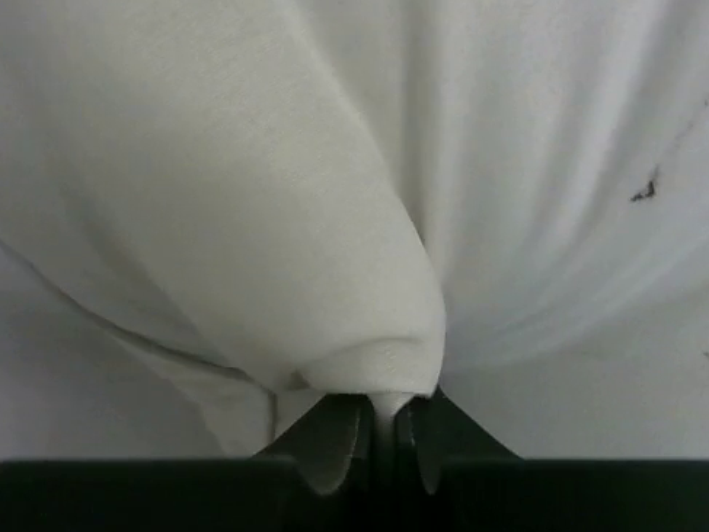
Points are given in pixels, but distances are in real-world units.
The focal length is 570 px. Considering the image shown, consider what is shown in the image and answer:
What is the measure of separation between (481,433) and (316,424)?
0.026m

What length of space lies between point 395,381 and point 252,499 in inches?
3.08

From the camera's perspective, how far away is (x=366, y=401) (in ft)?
0.342

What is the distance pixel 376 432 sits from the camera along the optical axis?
0.317 feet

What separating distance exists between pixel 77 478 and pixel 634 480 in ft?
0.108

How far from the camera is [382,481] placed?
0.295ft

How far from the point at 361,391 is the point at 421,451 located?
0.093 feet

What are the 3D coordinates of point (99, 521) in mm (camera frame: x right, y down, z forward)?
(-14, 14, 33)

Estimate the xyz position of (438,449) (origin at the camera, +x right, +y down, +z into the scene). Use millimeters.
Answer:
(12, 26, 80)

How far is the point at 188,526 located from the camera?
3.2 cm

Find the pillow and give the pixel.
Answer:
[502,95]

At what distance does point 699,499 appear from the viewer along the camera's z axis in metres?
0.031

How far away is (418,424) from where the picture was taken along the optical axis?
9.1cm

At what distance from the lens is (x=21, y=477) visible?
35 millimetres

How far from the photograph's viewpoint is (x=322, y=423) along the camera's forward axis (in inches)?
3.69
